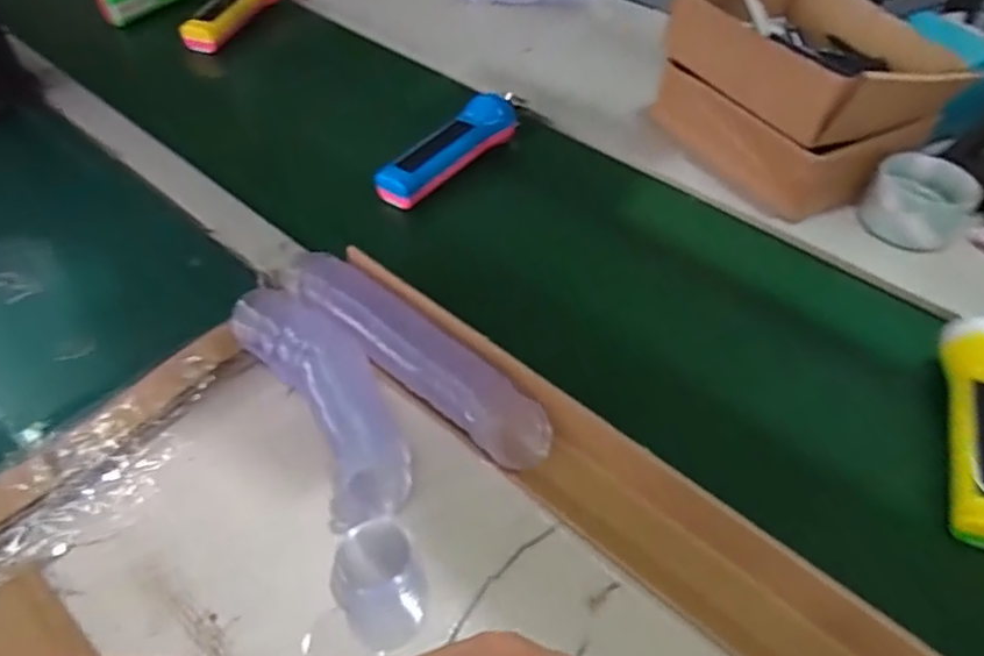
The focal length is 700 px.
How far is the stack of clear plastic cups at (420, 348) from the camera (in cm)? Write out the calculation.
Edge pixels: (301, 256), (545, 456)
Actual size ≈ 22.8 cm
Apparent size = √((545 - 301)² + (456 - 256)²) = 315 px
Distance from the camera = focal length · actual size / apparent size = 700 · 22.8 / 315 = 50.7 cm
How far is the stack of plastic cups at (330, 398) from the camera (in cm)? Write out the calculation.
Edge pixels: (269, 287), (388, 517)
Actual size ≈ 17.9 cm
Apparent size = √((388 - 269)² + (517 - 287)²) = 259 px
Distance from the camera = focal length · actual size / apparent size = 700 · 17.9 / 259 = 48.4 cm
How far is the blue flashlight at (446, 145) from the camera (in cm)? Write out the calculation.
Edge pixels: (382, 201), (512, 102)
Actual size ≈ 15.9 cm
Apparent size = √((512 - 382)² + (201 - 102)²) = 163 px
Distance from the camera = focal length · actual size / apparent size = 700 · 15.9 / 163 = 68.3 cm
